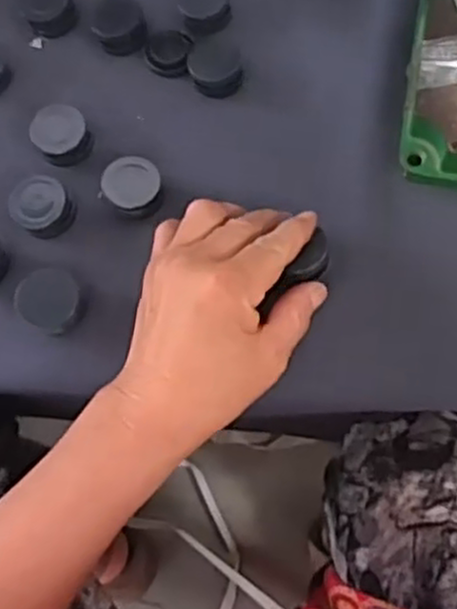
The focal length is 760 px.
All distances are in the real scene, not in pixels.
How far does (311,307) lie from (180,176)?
0.123 m

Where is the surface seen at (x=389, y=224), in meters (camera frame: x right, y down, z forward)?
(0.094, -0.047, 0.432)

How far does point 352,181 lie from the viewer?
0.443 metres

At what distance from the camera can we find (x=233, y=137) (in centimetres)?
46.5

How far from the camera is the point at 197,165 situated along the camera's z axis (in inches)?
18.05

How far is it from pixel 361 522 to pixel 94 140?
279mm

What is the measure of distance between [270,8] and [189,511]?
1.854 ft

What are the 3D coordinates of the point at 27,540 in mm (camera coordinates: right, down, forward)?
(-86, 101, 344)

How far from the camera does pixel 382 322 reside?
421 mm

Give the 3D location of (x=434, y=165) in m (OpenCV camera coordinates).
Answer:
(0.123, -0.083, 0.435)

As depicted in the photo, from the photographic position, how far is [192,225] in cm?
39.4

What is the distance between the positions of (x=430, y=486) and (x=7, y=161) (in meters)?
0.313

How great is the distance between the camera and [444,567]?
424mm

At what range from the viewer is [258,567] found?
0.842 meters

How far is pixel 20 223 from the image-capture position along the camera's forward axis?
437 millimetres

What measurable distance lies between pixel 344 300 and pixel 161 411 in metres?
0.130

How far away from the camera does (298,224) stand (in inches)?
15.70
